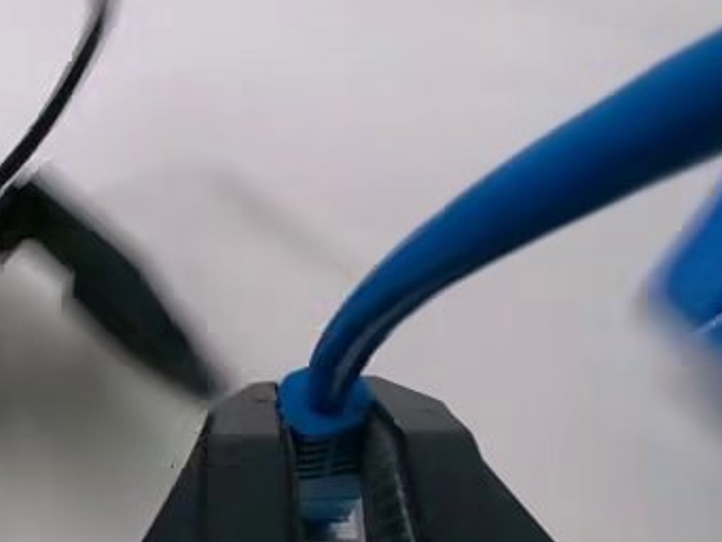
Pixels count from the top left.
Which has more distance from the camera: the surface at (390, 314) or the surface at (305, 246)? surface at (305, 246)
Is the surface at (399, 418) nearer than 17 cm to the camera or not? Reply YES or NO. YES
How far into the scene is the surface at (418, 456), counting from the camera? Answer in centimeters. 7.6
